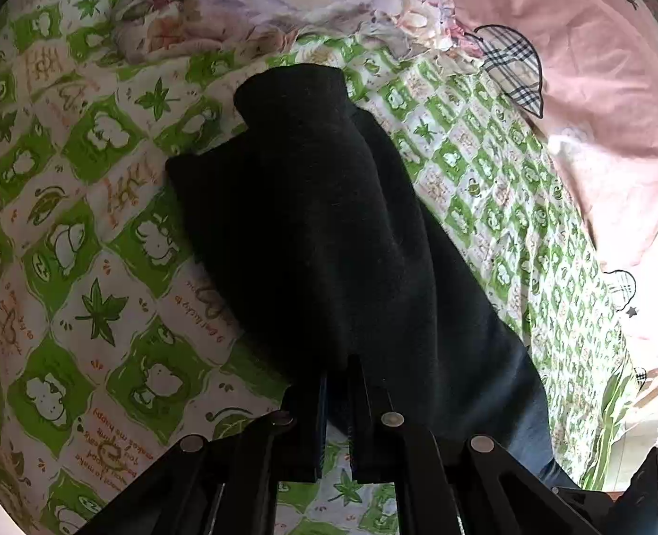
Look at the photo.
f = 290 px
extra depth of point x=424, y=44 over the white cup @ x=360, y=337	no white cup in this image
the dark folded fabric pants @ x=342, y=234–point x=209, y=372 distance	8.7cm
